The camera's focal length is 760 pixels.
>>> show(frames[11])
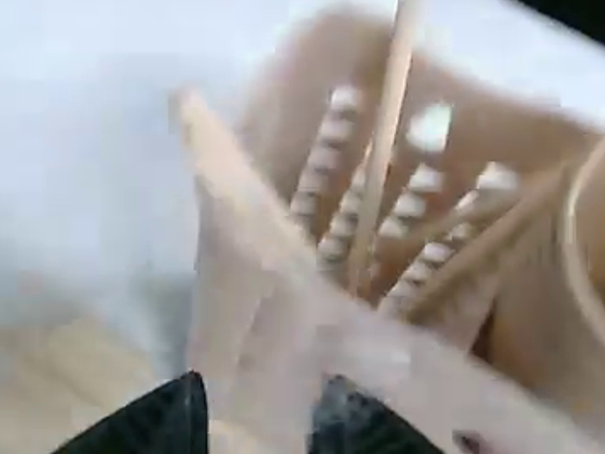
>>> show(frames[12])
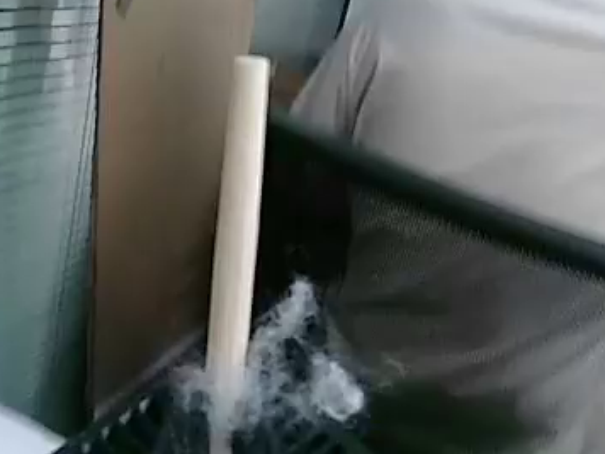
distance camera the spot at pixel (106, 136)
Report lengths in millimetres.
1210 millimetres.
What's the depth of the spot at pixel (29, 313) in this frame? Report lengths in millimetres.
1259 millimetres.
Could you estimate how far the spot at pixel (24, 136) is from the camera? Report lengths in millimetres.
1145 millimetres.
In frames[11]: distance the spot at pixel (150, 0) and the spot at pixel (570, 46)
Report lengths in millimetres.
221 millimetres.
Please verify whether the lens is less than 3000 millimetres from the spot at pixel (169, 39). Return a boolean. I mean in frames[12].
True
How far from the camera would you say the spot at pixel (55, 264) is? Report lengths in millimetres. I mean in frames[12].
1283 millimetres.
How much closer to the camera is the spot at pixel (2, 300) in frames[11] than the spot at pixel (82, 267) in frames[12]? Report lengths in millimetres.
1049 millimetres.
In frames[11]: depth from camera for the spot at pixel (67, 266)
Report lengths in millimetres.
311 millimetres.
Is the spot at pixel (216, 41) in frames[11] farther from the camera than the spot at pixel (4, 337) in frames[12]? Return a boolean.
False
